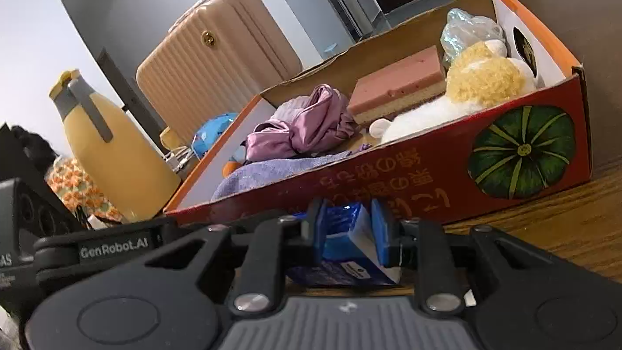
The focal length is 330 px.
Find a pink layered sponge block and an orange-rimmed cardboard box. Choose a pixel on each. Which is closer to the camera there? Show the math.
Pink layered sponge block: at (415, 80), depth ≈ 29.5 cm
Orange-rimmed cardboard box: at (524, 149), depth ≈ 14.3 cm
Depths: 14.3 < 29.5
Closer: orange-rimmed cardboard box
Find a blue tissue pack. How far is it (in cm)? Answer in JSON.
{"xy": [349, 258], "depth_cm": 15.8}
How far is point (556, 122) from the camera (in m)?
0.13
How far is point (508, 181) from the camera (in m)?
0.16
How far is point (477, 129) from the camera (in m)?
0.14
